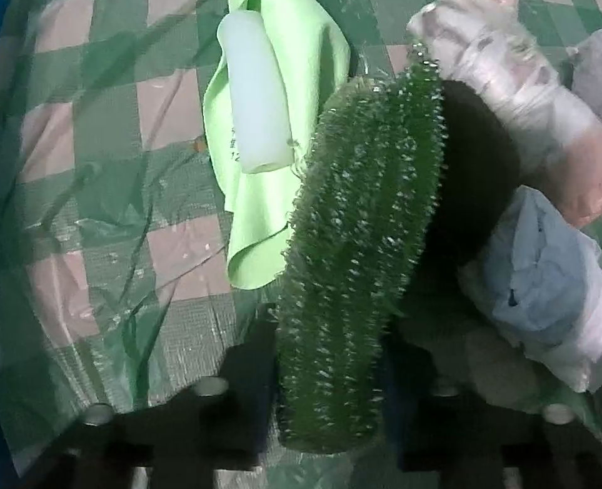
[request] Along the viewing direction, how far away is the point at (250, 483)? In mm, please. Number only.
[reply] 127
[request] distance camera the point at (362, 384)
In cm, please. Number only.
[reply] 9.1
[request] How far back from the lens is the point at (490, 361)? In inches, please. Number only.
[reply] 5.5
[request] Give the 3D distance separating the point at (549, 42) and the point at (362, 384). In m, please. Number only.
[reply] 0.213
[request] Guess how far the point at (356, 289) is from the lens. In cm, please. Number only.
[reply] 8.6
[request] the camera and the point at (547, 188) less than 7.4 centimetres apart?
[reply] Nope
